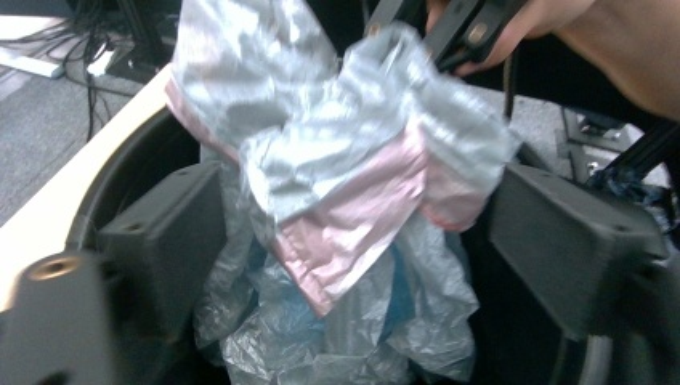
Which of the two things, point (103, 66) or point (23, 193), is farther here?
point (103, 66)

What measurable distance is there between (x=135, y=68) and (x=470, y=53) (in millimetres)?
1820

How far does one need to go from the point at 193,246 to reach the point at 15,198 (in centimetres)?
150.3

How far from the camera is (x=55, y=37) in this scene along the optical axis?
1640mm

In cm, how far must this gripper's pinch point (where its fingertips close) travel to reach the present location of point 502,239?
4.6

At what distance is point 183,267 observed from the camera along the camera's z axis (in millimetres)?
80

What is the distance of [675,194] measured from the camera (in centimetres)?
127.4

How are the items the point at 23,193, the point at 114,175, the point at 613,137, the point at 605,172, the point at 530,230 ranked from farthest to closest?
1. the point at 613,137
2. the point at 605,172
3. the point at 23,193
4. the point at 114,175
5. the point at 530,230

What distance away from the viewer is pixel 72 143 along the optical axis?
1.321m

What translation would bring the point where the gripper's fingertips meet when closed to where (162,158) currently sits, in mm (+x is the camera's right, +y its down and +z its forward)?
(-107, -15, 93)

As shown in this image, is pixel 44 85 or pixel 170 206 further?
pixel 44 85

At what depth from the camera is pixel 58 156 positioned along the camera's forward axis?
1.280m

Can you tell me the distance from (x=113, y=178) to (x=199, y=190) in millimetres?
114

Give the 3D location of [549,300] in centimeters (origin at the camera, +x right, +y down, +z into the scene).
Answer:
(5.0, 2.6, 8.2)

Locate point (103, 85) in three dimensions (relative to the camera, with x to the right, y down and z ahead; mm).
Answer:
(-1047, -473, 1528)

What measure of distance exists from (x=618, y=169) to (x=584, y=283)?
160.4 cm

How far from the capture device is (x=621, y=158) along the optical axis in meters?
1.333

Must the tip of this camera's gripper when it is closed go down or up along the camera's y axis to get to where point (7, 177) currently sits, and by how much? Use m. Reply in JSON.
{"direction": "up", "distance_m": 0.049}

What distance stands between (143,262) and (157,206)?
0.014 m

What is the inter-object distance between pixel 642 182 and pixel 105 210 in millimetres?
1677

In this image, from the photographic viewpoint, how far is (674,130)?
3.807 ft

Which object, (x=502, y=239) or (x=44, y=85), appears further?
(x=44, y=85)

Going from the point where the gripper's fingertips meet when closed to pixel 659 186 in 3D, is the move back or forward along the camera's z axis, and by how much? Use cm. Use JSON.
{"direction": "forward", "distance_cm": 117.9}

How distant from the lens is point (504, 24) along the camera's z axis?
0.476 ft

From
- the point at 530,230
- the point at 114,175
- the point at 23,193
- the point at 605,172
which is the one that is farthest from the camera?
the point at 605,172

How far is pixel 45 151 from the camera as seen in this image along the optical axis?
1284mm

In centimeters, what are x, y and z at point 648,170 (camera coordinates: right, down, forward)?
(114.1, -8.1, 127.6)
